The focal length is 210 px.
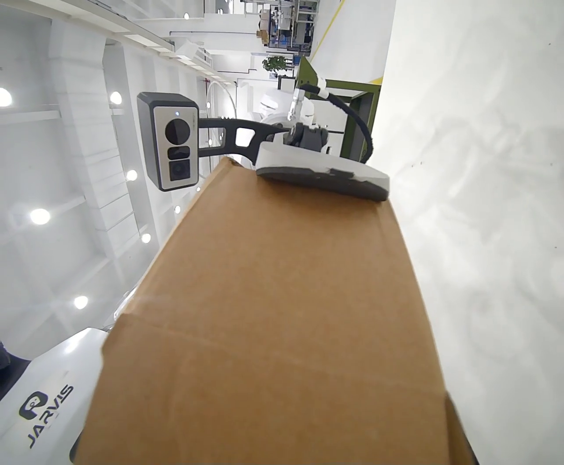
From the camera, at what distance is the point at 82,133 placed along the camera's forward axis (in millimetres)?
3099

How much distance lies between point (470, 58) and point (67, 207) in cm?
471.5

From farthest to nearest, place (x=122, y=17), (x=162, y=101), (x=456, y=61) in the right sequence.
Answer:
(x=122, y=17)
(x=456, y=61)
(x=162, y=101)

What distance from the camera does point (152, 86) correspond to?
155.98 inches

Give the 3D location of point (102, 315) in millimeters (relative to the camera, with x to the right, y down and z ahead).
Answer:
(-3328, 1746, 3708)

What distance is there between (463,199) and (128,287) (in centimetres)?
532.6

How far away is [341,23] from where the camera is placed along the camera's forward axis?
206.0 centimetres

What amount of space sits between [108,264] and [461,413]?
499.1 centimetres

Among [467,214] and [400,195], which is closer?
[467,214]

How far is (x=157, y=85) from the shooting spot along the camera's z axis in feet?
13.101

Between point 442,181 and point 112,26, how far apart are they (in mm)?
4589

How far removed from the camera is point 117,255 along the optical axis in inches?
152.87

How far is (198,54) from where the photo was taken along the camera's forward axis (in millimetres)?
3911

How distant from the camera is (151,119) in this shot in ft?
0.431

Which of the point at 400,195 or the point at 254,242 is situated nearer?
the point at 254,242

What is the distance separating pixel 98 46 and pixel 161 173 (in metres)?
4.925

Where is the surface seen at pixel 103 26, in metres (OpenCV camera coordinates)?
(-2.608, -2.893, 2.720)

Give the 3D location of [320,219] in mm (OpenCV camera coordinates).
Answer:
(14, -1, 73)

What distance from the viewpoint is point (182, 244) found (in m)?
0.058

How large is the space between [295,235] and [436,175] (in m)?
0.328

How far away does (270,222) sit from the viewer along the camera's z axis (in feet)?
0.224

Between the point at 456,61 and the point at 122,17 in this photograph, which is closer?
the point at 456,61

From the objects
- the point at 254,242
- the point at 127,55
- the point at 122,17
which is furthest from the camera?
the point at 127,55
